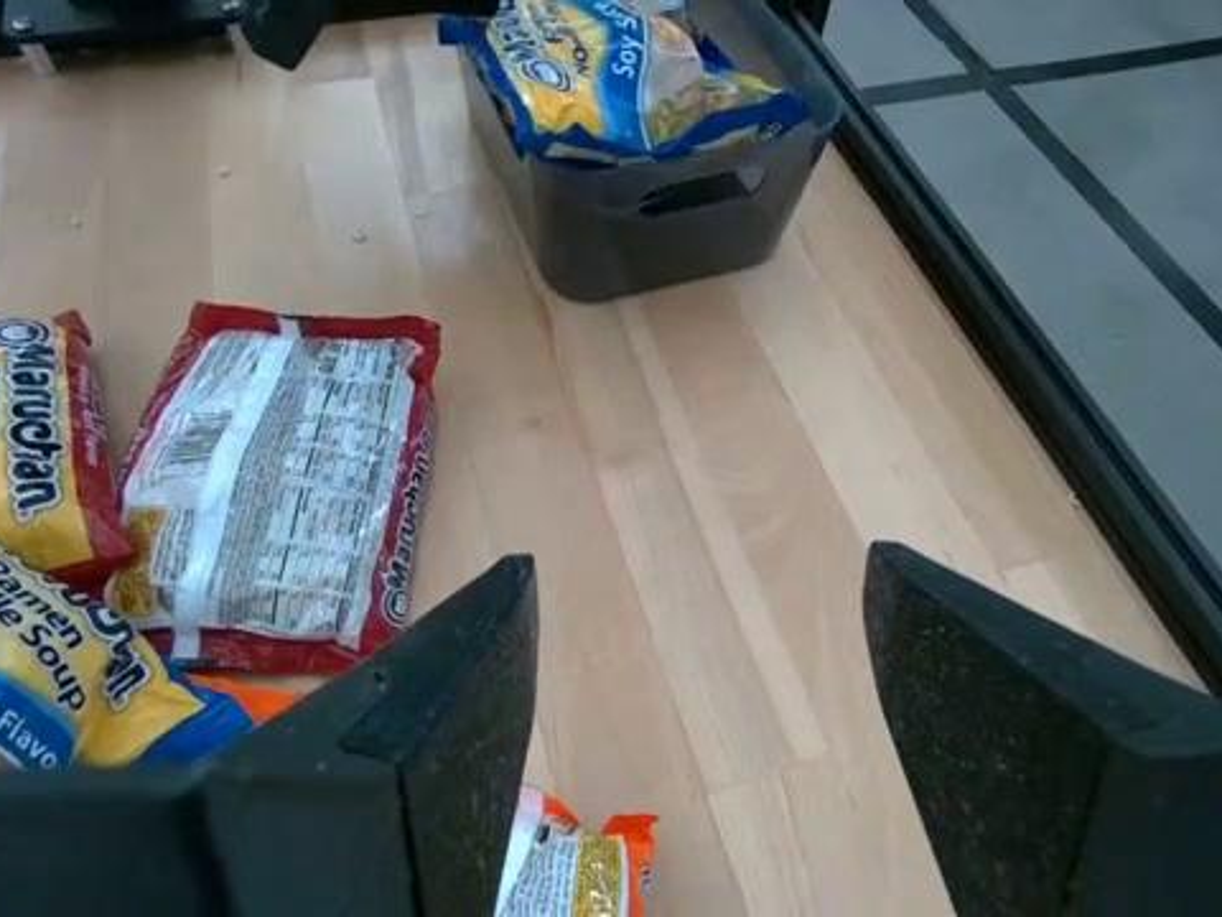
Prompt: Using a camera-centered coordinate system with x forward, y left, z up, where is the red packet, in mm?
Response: (296, 117, -7)

